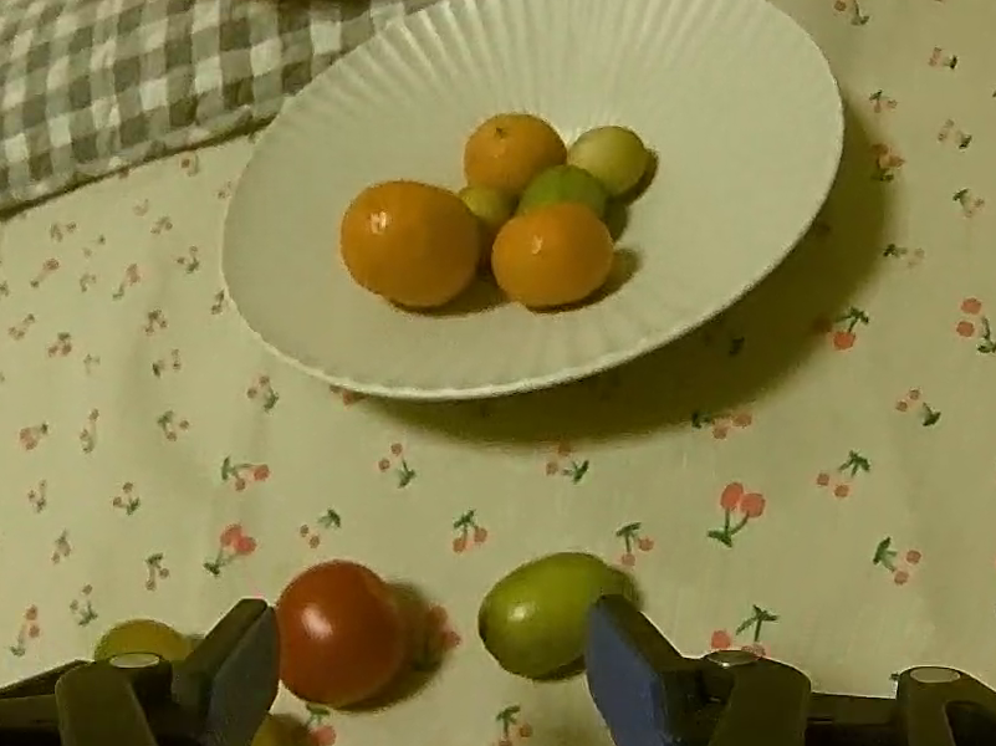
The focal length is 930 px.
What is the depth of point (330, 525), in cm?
28.2
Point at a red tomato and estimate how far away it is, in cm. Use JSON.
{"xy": [340, 616], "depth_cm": 22.9}
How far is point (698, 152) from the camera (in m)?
0.296
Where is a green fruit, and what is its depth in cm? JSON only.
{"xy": [532, 611], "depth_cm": 21.7}
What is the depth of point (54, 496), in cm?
33.2
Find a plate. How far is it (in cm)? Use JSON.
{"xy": [733, 100], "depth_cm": 29.3}
